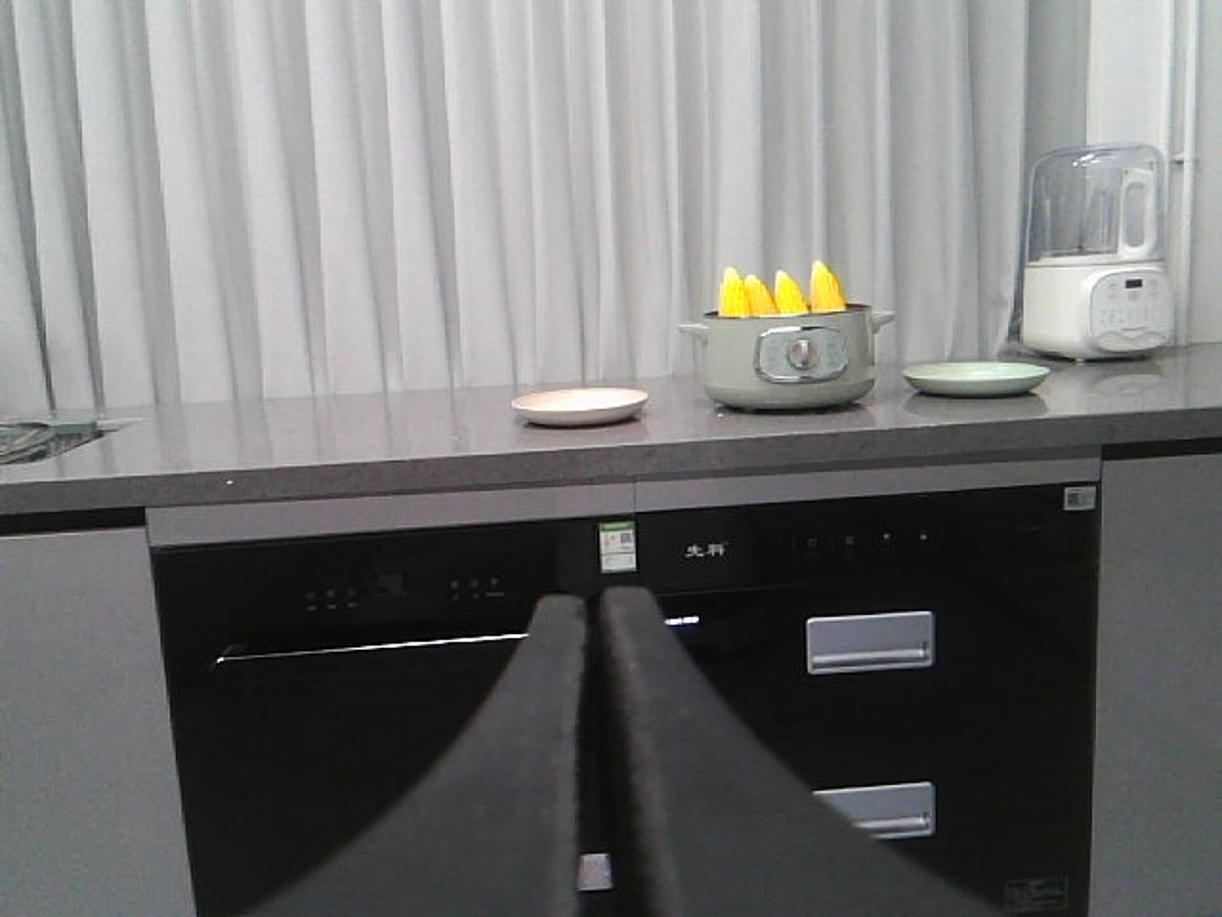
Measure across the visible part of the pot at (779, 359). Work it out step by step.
Actual span ≈ 22.7 cm
Endpoints: (704, 364), (873, 353)
Apparent span = √((873 − 704)² + (364 − 353)²) = 169 px
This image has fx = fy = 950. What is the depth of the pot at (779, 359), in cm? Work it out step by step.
Distance = focal length × actual span / apparent span = 950 × 22.7 / 169 = 127.6 cm
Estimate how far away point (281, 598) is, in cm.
115.8
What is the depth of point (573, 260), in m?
1.748
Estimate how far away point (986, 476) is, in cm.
118.2
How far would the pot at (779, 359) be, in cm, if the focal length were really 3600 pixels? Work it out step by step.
Distance = focal length × actual span / apparent span = 3600 × 22.7 / 169 = 483.6 cm
